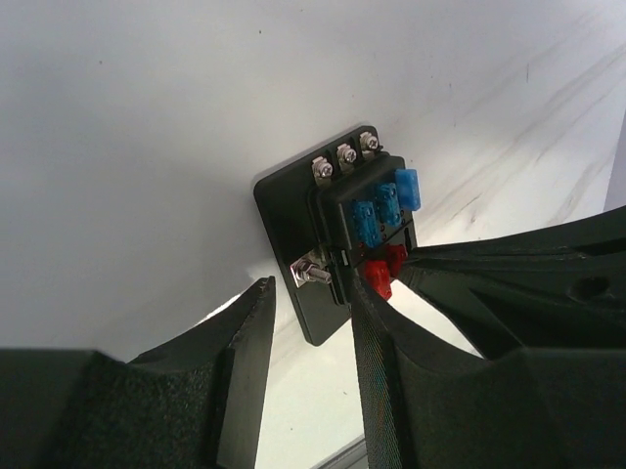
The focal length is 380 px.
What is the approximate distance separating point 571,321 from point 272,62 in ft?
0.43

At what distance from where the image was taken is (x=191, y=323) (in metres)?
0.14

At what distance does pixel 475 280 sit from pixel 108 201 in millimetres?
125

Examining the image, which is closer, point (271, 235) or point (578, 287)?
point (578, 287)

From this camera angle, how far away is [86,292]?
0.379 feet

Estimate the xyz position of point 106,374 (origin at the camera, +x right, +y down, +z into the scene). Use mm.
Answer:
(-19, 13, 35)

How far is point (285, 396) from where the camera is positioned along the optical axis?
0.18 meters

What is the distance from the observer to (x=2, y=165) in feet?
0.32

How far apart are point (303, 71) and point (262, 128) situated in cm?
3.0

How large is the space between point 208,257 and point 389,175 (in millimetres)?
85

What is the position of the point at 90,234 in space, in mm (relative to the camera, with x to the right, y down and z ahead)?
(-66, -1, 113)

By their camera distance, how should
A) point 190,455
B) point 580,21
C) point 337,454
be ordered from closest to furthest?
point 190,455
point 337,454
point 580,21

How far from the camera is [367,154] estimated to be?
0.17 meters

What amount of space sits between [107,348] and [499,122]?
0.904 feet

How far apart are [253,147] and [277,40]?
1.59 inches

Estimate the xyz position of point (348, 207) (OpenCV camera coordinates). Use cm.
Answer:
(1.4, -1.1, 15.3)

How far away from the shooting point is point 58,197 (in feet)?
0.35

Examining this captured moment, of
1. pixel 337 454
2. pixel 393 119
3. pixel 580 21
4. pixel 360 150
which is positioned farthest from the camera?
pixel 580 21

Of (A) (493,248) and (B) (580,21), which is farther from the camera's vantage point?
(B) (580,21)

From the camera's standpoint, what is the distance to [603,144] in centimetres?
47.2

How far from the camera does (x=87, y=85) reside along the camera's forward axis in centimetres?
10.5

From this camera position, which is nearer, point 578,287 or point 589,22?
point 578,287

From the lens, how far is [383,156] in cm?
17.3
